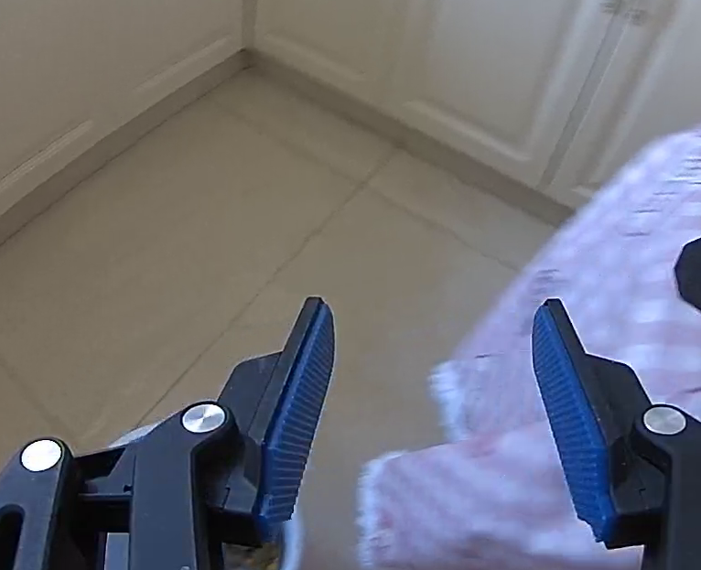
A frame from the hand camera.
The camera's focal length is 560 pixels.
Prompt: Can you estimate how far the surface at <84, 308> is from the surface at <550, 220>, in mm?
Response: About 975 millimeters, straight-line.

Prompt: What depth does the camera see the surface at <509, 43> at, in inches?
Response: It's roughly 37.2 inches from the lens.

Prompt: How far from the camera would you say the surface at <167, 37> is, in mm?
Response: Its depth is about 1081 millimeters.

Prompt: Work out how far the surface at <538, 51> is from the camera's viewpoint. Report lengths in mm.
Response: Maybe 923 millimeters.

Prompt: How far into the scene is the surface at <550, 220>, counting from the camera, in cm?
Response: It's 118.7 centimeters away.

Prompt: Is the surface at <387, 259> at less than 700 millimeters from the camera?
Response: no

